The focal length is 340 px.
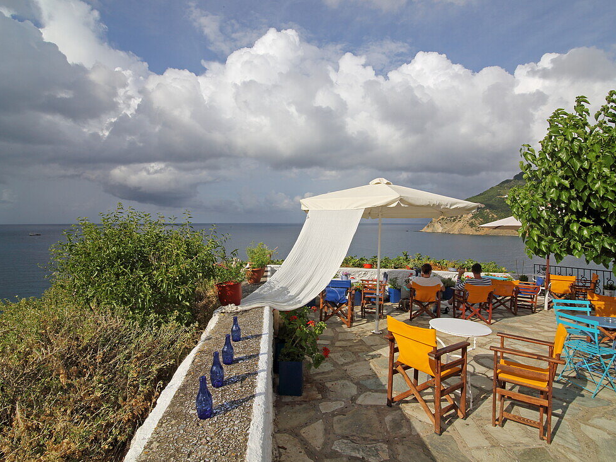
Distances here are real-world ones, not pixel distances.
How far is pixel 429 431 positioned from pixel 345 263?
7264 millimetres

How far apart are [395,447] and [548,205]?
8.09 ft

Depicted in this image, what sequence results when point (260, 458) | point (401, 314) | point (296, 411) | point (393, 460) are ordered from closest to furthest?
point (260, 458)
point (393, 460)
point (296, 411)
point (401, 314)

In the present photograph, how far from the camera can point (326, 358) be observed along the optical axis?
4538 millimetres

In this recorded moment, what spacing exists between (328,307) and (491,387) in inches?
123

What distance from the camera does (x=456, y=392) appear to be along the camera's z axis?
11.8ft

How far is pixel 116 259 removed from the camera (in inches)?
163

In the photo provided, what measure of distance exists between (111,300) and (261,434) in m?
2.89

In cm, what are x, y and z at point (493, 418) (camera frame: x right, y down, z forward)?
(165, 167, 302)

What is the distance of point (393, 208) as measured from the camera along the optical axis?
6211 millimetres

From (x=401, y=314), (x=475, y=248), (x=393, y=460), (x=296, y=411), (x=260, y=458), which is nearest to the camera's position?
(x=260, y=458)

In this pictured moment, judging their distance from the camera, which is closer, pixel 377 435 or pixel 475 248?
pixel 377 435

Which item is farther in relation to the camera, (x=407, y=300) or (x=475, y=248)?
(x=475, y=248)

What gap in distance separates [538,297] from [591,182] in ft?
23.2

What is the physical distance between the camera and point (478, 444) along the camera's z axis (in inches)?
109

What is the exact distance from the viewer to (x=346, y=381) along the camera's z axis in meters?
3.91

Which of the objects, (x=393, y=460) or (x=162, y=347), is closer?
(x=393, y=460)

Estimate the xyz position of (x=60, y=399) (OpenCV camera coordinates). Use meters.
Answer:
(-1.83, 1.26, 2.57)

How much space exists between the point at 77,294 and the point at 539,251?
4.98 m

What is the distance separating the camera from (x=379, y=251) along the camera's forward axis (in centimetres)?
593

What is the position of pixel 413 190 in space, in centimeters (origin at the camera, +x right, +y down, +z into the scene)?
(167, -64, 540)

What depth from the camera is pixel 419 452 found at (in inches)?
106

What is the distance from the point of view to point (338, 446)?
278 cm
